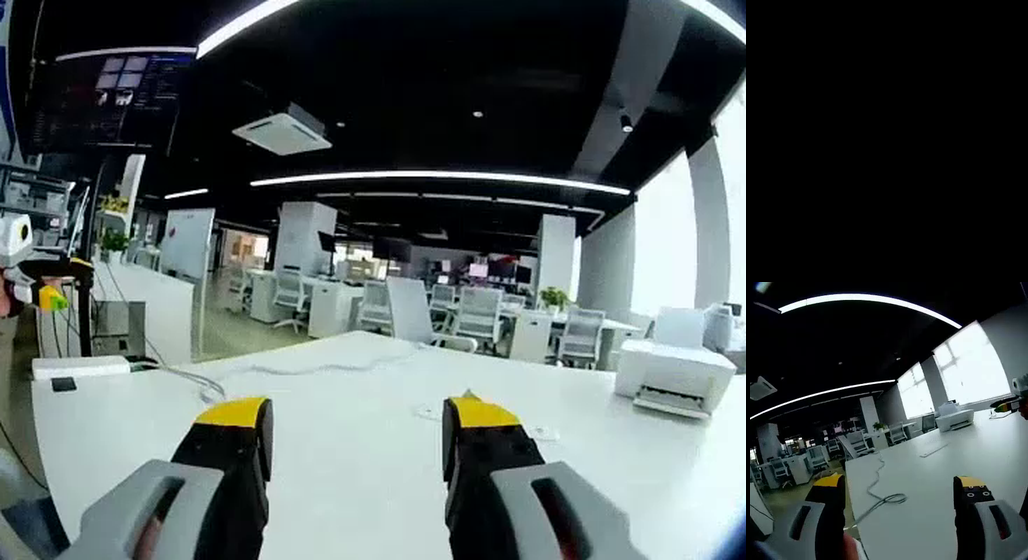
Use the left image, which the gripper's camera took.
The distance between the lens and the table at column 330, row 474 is 0.31 m.
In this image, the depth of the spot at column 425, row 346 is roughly 1.11 m.
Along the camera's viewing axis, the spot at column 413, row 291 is 1.71 m out.
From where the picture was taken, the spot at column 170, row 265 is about 2.36 m away.
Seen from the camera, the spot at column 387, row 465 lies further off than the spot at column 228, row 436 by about 0.28 m.
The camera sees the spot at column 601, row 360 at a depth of 2.46 m.
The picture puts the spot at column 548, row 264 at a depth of 4.83 m.
